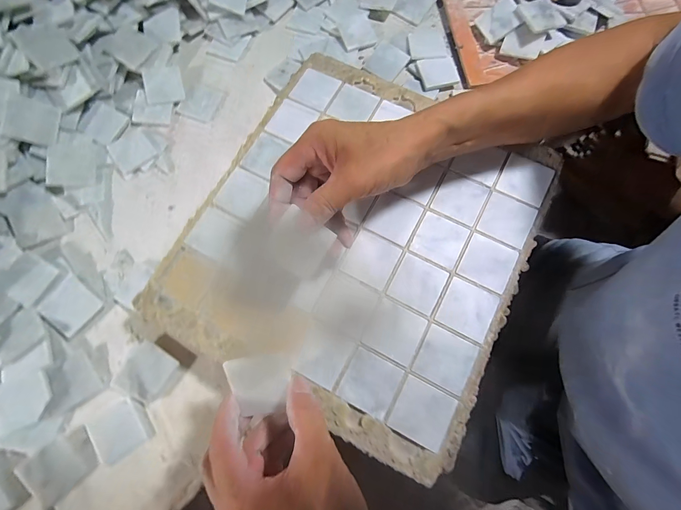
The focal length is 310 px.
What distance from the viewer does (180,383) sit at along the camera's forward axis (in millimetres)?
328

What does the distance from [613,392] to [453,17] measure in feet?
1.601

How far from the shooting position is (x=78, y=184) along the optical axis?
1.261 feet

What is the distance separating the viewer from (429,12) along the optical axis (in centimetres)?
45.3

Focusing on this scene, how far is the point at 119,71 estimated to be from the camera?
0.417m

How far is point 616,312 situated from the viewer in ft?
0.795

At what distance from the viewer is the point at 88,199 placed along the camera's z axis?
385 millimetres

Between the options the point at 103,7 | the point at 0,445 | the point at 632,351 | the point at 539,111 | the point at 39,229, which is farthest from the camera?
the point at 103,7

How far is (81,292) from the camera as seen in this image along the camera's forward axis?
34.5 centimetres

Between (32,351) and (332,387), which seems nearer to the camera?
(332,387)

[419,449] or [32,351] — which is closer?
[419,449]

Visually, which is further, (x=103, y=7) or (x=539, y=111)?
(x=103, y=7)

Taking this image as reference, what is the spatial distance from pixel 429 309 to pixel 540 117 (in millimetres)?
195

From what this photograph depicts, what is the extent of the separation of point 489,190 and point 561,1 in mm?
299

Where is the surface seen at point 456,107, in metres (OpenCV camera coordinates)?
(0.091, -0.116, 0.244)

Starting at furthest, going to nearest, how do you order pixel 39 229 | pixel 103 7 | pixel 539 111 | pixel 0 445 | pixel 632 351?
1. pixel 103 7
2. pixel 39 229
3. pixel 0 445
4. pixel 539 111
5. pixel 632 351

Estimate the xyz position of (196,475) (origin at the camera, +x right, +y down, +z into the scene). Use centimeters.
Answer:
(-14.3, 21.9, 31.0)

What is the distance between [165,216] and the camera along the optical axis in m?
0.383

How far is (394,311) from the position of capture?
0.299 meters

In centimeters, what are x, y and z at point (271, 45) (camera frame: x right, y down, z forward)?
(-9.8, -30.0, 44.6)

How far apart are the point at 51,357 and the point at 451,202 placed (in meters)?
0.443

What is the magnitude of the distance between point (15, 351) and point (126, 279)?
0.385 feet

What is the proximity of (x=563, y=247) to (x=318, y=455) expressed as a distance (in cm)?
39.9
